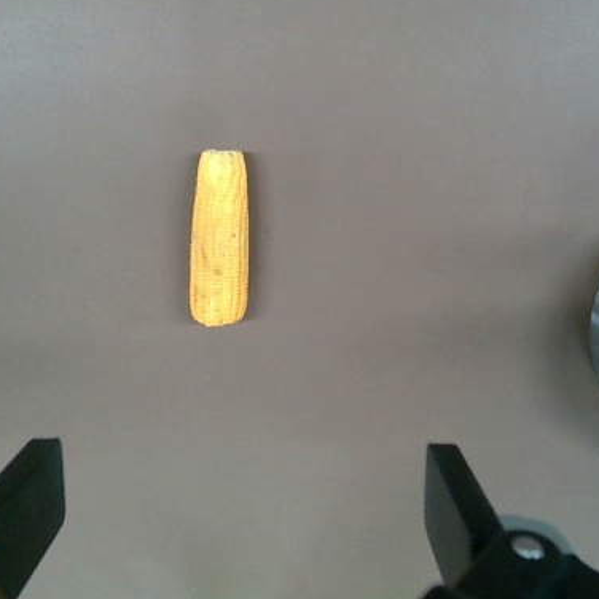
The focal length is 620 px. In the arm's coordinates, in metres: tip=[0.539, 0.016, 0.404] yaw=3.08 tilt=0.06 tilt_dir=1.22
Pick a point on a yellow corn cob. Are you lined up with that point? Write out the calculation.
Yellow corn cob: at (217, 290)
Spot straight below the gripper: (281, 224)
Gap right in the image ~ -0.055 m
Gap up in the image ~ -0.049 m
Image right, in the arm's axes = (cos(yaw), sin(yaw)) = (cos(3.08), sin(3.08)) = (-0.998, 0.062)
Image up, in the arm's axes = (-sin(yaw), cos(yaw)) = (-0.062, -0.998)
Move = gap right * image right + gap up * image up = -0.055 * (-0.998, 0.062) + (-0.049) * (-0.062, -0.998) = (0.058, 0.045) m
Goal = tip + move = (0.539, 0.016) + (0.058, 0.045) = (0.597, 0.061) m
Distance to move = sqrt(0.058**2 + 0.045**2) = 0.073 m
Lined up (within 0.02 m)? 0.073 >= 0.02, so no
